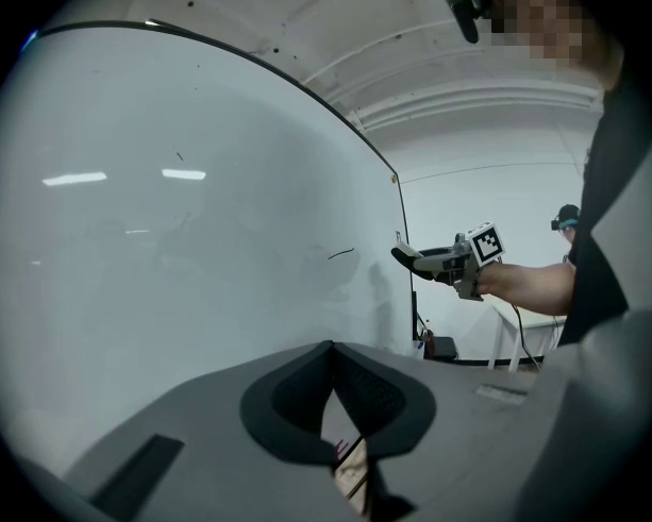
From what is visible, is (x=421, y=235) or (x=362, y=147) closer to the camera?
(x=362, y=147)

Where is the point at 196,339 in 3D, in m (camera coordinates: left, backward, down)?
(0.123, -0.118, 0.074)

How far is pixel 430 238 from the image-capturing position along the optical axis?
5.024 ft

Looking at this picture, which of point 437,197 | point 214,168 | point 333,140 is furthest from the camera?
point 437,197

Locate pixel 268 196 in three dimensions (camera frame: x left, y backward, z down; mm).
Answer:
(74, -193, -84)

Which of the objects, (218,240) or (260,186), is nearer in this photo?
(218,240)

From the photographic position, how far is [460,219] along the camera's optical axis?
1345mm

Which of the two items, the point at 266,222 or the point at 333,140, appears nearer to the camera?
the point at 266,222

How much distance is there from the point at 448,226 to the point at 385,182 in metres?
1.358

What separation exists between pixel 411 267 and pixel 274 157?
1.090 feet

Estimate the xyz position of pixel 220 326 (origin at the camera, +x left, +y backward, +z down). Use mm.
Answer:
(106, -138, 66)

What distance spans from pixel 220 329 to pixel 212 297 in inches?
1.33

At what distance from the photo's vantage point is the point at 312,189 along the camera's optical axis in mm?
254

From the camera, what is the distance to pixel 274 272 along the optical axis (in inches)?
7.61

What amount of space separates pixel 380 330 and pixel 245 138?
0.497 metres

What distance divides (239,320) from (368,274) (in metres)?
0.296

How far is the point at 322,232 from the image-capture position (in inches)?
10.47

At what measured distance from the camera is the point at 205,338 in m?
0.125

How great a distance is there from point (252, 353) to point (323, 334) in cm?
12.0

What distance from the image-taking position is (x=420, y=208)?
1.582m

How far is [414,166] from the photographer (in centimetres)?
159.2

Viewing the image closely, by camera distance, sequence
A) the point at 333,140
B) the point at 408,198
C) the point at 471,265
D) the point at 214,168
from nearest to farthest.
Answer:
the point at 214,168 → the point at 471,265 → the point at 333,140 → the point at 408,198

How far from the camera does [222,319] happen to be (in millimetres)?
141
